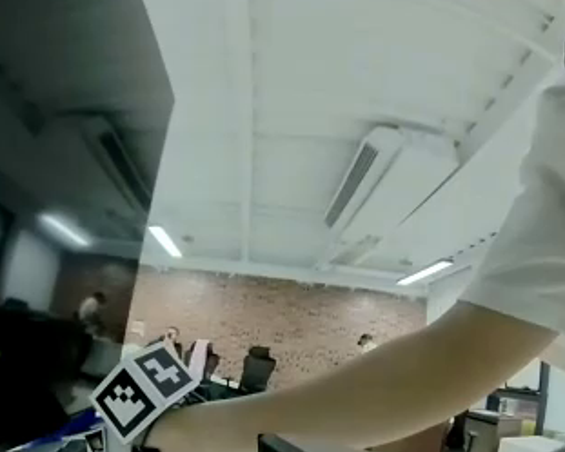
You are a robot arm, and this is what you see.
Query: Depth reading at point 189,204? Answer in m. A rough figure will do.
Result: 3.3 m
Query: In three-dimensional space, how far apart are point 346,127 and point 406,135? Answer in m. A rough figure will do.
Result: 0.4 m
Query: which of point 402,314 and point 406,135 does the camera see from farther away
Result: point 402,314
